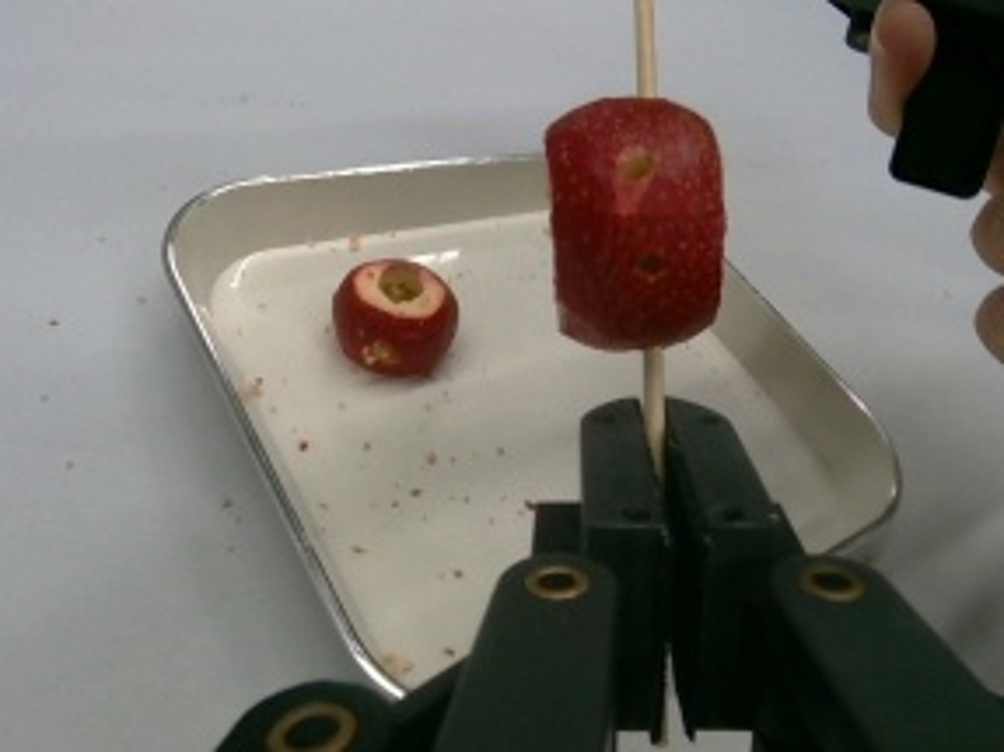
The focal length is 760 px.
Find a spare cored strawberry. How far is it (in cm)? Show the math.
Location: (397, 316)
Edges: (334, 320), (456, 320)
Span in pixels = 456 − 334 = 122 px
Actual span ≈ 2.8 cm
Depth = focal length × actual span ÷ span in pixels = 760 × 2.8 ÷ 122 = 17.4 cm
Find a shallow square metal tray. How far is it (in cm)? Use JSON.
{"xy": [806, 386], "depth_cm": 21.8}
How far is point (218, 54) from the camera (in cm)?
25.4
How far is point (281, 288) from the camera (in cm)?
19.3
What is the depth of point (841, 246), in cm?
30.5
